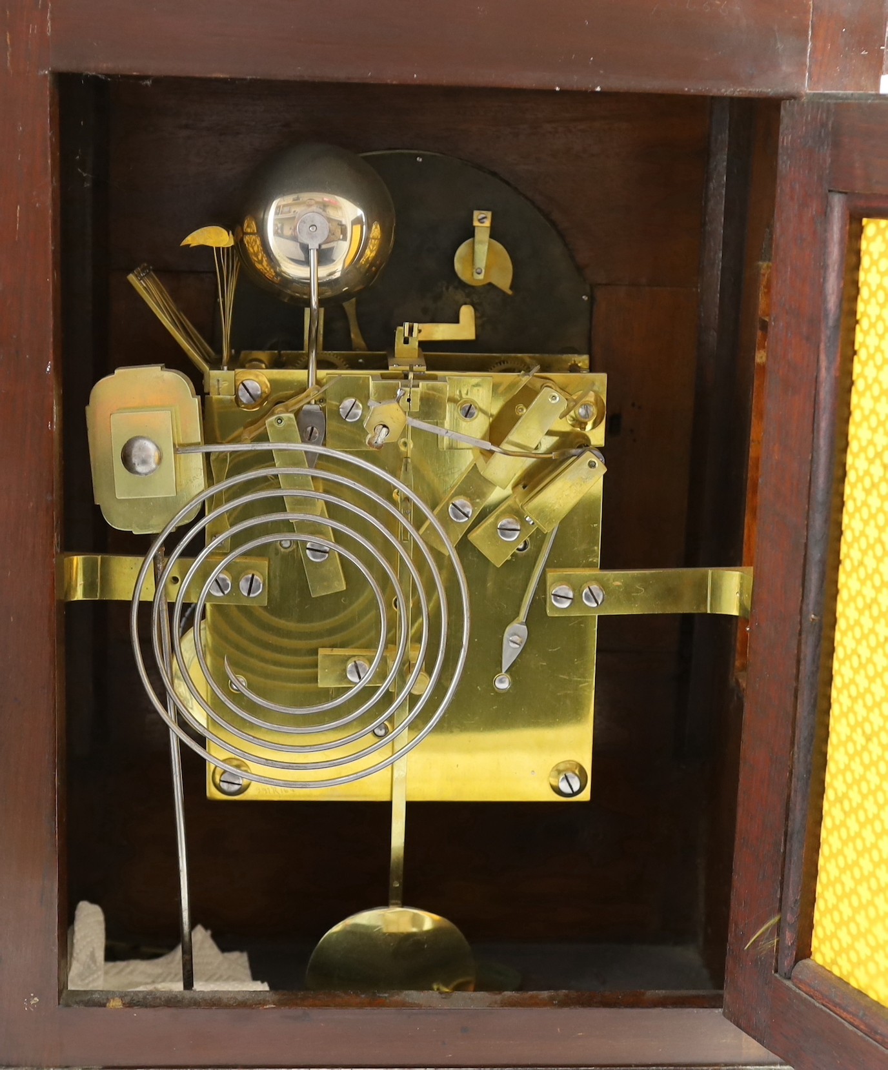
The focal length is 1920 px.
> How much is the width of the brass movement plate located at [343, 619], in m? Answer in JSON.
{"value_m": 0.159}
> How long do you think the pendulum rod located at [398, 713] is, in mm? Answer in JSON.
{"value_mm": 190}
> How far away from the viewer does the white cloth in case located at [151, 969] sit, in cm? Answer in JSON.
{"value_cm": 82.2}
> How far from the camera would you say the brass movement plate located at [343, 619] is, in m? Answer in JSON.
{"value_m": 0.756}
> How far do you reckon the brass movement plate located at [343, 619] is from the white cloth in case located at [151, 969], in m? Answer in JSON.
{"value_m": 0.186}
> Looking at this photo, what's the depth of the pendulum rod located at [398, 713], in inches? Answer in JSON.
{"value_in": 29.9}
